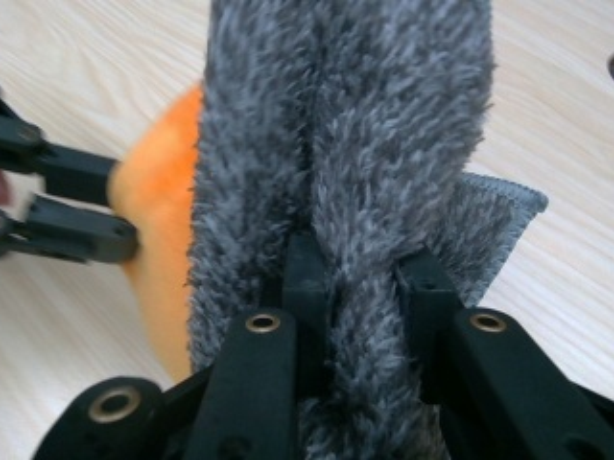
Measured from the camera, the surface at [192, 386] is 6.9 centimetres away.
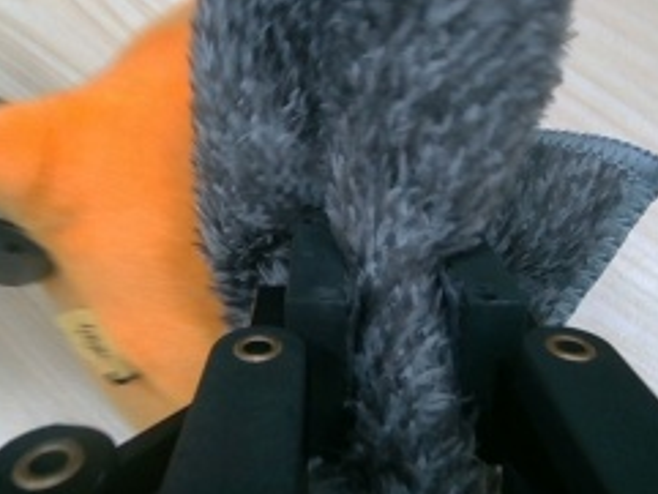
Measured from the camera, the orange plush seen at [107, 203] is 13.0 centimetres away.
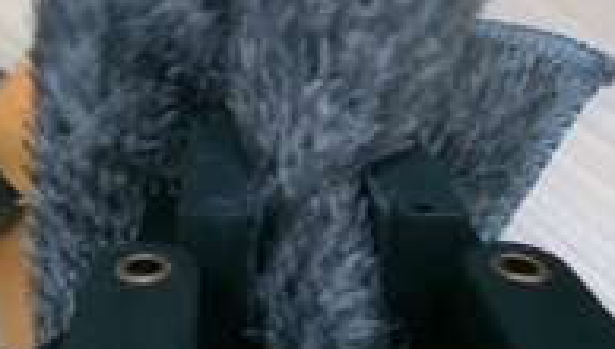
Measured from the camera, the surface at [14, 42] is 25.2 centimetres away.
